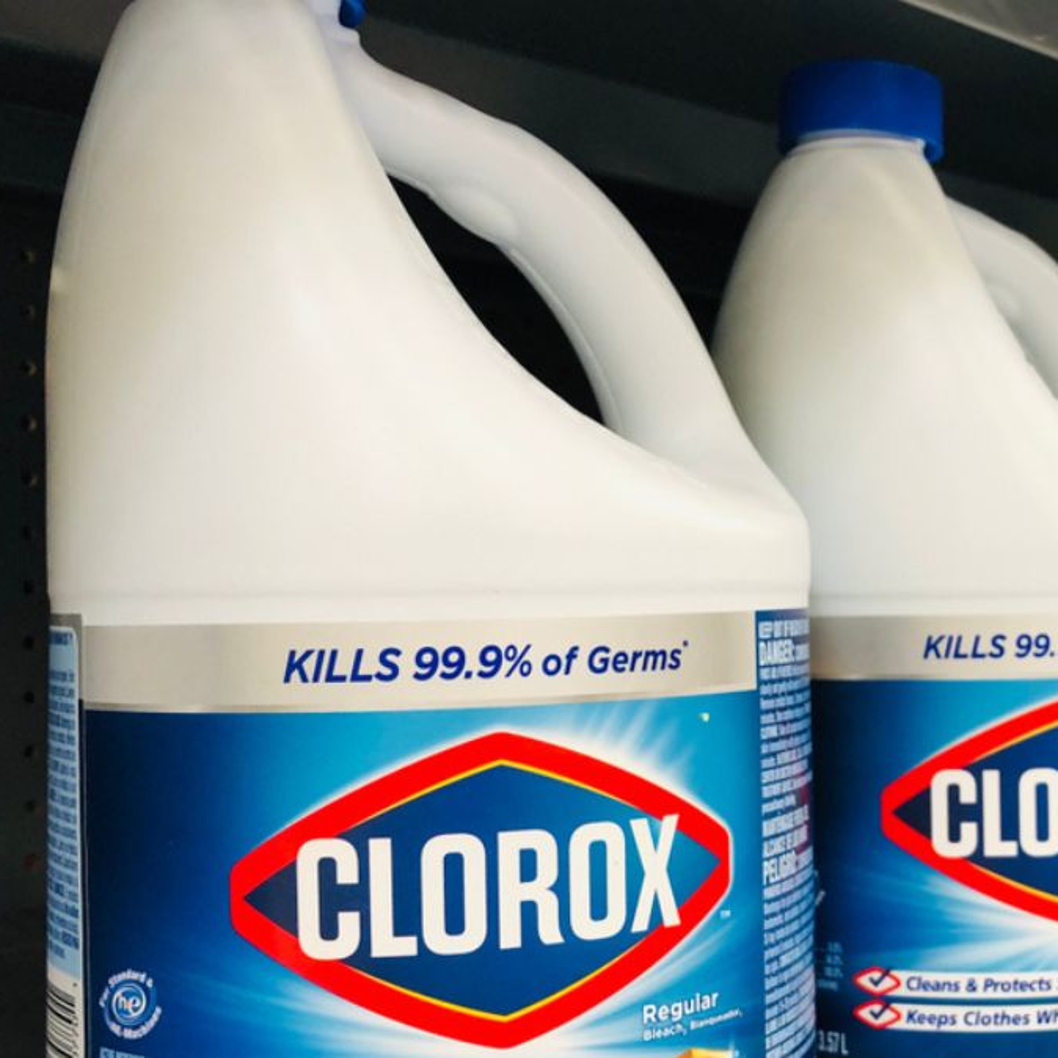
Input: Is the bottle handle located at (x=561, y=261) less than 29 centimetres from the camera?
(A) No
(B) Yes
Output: (A) No
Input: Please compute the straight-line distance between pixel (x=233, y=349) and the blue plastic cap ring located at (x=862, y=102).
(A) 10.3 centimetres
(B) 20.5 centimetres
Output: (B) 20.5 centimetres
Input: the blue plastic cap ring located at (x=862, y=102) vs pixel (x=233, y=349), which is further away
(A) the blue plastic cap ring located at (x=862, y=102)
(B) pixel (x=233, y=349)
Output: (A) the blue plastic cap ring located at (x=862, y=102)
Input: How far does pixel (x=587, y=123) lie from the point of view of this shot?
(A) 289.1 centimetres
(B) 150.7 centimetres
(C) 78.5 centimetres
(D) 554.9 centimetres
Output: (C) 78.5 centimetres
